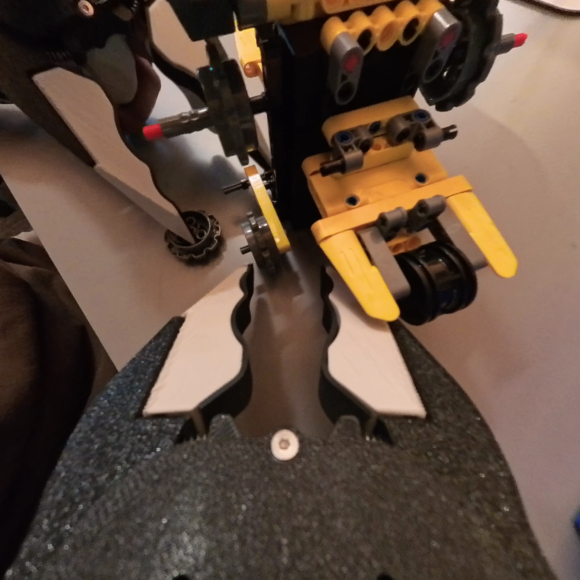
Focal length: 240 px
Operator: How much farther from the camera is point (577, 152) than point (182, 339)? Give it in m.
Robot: 0.110
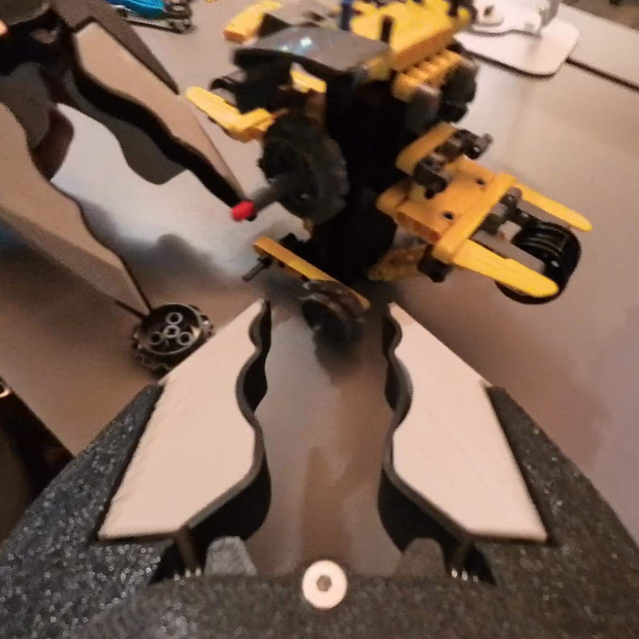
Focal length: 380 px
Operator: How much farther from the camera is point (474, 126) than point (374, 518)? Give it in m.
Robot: 0.186
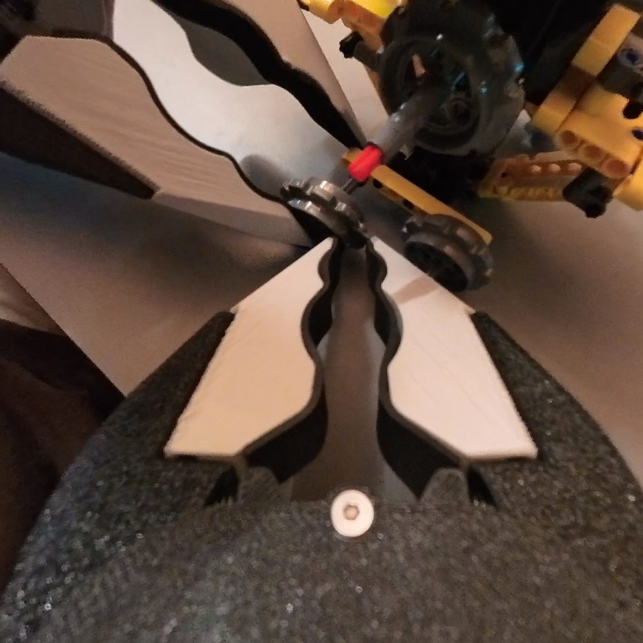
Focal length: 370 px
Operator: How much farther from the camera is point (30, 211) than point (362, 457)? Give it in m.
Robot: 0.029
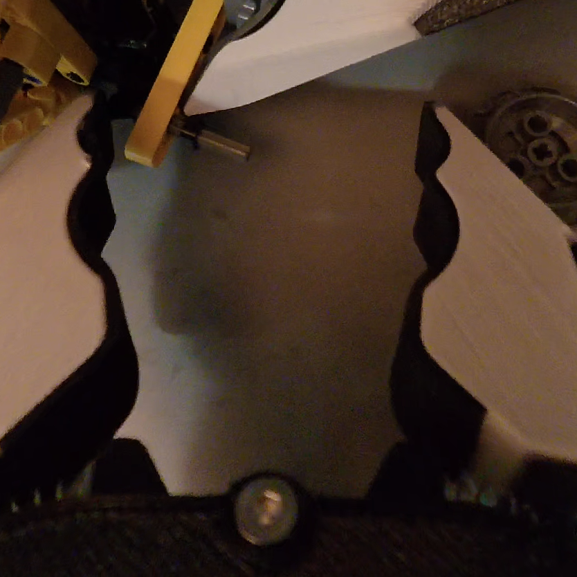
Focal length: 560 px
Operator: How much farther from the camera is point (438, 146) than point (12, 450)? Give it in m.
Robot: 0.052
